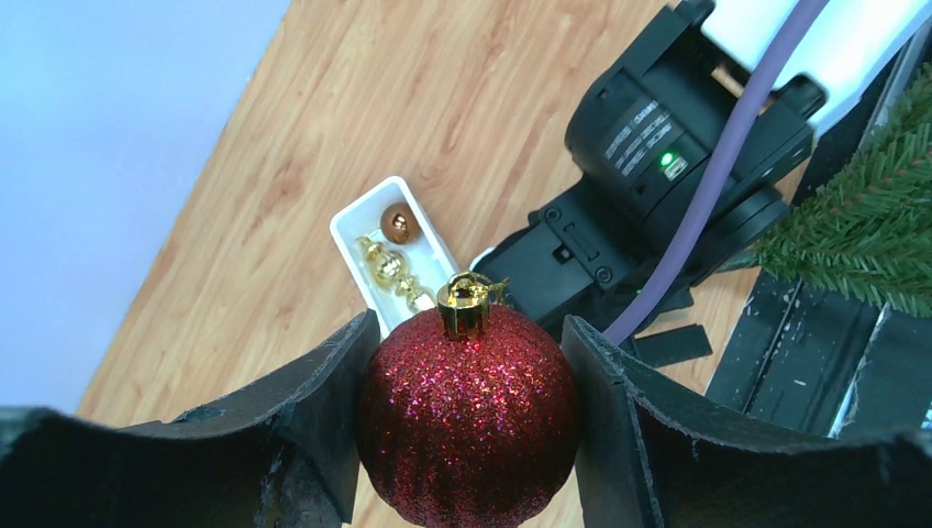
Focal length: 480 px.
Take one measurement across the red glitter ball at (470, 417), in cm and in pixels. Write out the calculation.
Physical size ≈ 5.3 cm
Endpoints: (382, 497), (555, 341)
Size in pixels = √((555 − 382)² + (497 − 341)²) = 233 px
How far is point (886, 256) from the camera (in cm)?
32.1
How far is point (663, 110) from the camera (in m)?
0.168
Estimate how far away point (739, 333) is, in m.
0.448
